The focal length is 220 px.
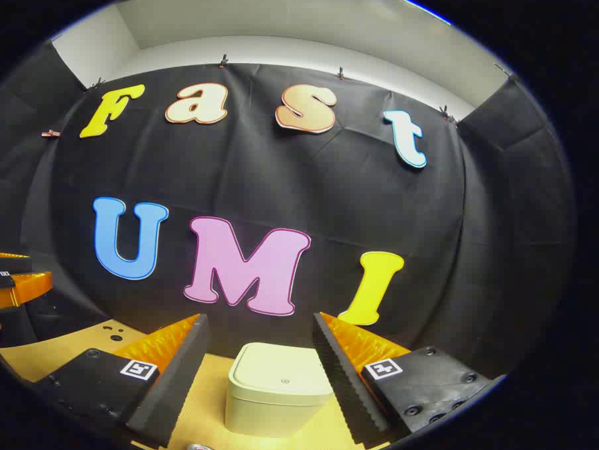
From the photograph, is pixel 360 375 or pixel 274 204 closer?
pixel 360 375

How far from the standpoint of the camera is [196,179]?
55.8 centimetres

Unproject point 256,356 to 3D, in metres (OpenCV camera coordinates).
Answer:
(-0.079, 0.333, 0.383)

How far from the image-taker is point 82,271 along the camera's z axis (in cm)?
48.3

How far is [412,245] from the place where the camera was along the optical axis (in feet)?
2.11

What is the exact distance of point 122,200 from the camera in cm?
49.9

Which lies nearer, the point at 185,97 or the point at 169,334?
the point at 169,334

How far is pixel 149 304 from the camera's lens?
0.56 m

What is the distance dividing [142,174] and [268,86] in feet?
1.81

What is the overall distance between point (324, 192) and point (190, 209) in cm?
39.3

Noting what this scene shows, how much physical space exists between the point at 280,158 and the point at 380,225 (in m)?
0.38

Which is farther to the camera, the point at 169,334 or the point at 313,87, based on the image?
the point at 313,87

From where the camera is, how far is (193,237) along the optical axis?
559 millimetres

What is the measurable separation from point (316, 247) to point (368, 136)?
0.45m

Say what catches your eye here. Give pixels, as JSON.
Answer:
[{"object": "bin", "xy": [278, 390]}]

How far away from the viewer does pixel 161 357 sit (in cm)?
7.0

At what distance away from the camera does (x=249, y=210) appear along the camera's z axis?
22.89 inches

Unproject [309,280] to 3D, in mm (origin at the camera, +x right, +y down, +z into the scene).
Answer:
(32, 182, 605)
